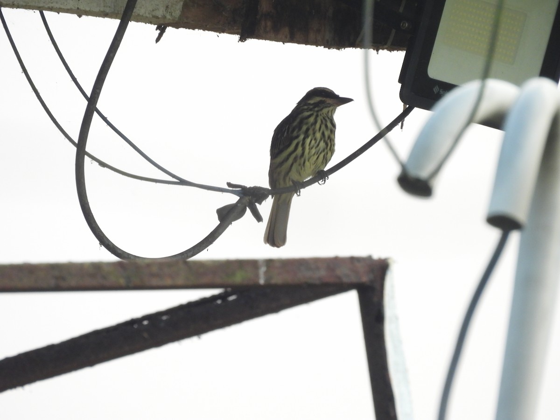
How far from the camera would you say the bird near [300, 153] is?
~138.9 centimeters
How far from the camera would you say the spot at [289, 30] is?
~107.7 centimeters
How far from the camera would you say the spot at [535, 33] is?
~98.7 centimeters
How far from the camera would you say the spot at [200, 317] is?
~67.5 centimeters
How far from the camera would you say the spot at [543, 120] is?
~58.0 centimeters
